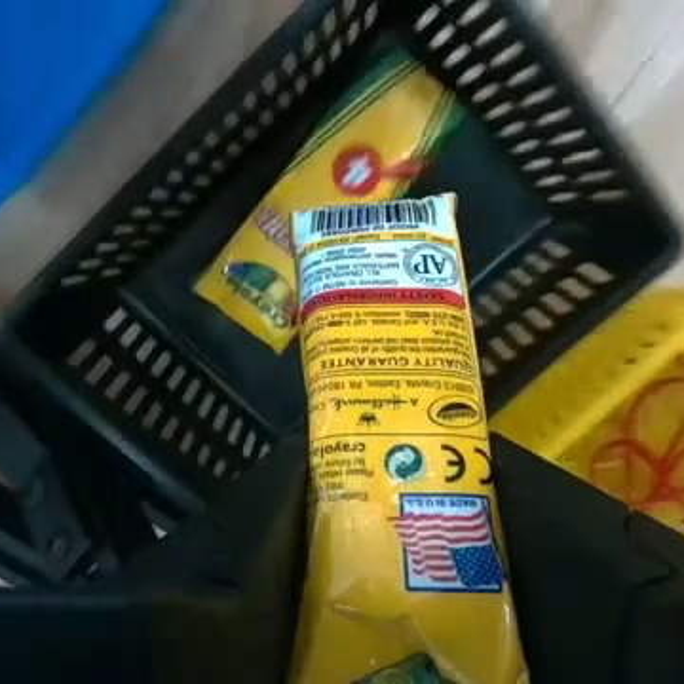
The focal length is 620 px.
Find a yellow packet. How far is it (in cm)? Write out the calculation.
Pixel: (382, 130)
Edges: (236, 320), (425, 72)
Apparent size = √((425 − 236)² + (320 − 72)²) = 312 px
Real size ≈ 9.1 cm
Distance = focal length × real size ÷ apparent size = 620 × 9.1 ÷ 312 = 18.1 cm
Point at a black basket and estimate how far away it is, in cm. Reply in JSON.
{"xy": [154, 367], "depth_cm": 19.7}
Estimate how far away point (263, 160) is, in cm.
19.5
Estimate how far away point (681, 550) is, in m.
0.065
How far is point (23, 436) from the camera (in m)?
0.175
